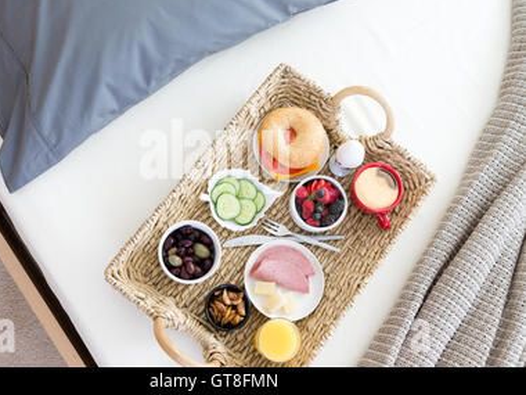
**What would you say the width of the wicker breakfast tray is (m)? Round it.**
0.3 m

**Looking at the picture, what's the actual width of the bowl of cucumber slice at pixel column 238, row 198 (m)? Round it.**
0.1 m

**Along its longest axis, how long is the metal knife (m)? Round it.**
0.2 m

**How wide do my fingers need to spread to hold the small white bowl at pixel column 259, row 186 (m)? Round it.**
0.1 m

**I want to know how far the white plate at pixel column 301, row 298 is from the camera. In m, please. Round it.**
1.3 m

